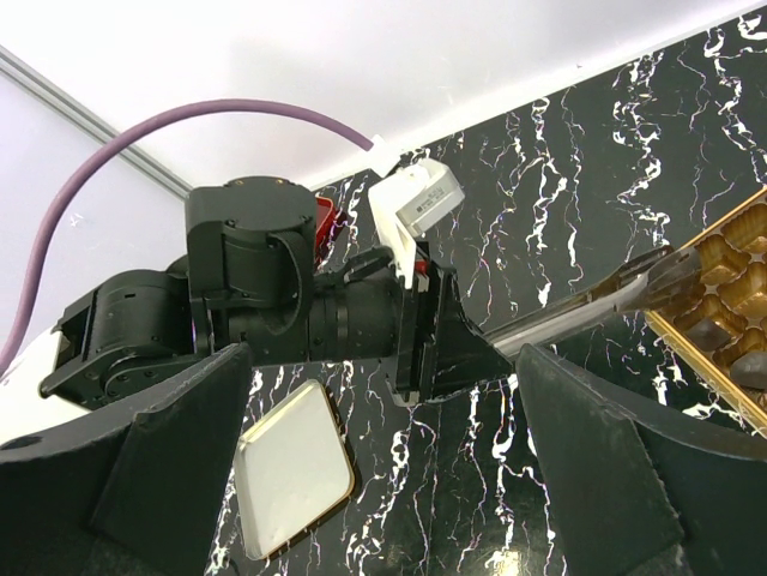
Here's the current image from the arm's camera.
fingertip-to-gold compartmented box @ [714, 324] distance: 0.387 m.
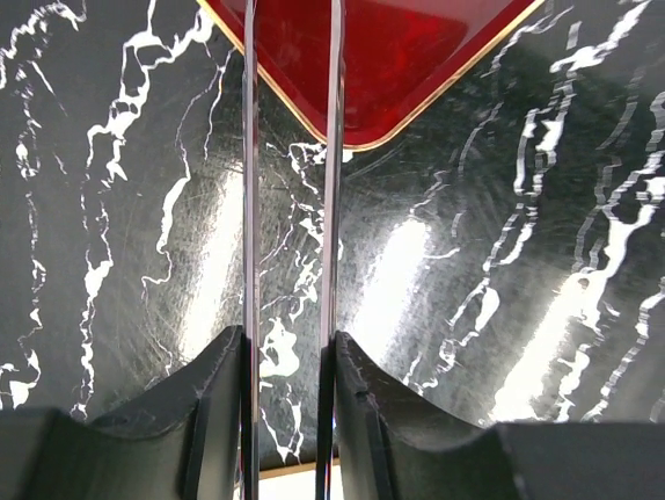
fingertip-to-red tray @ [408, 49] distance: 0.170 m.
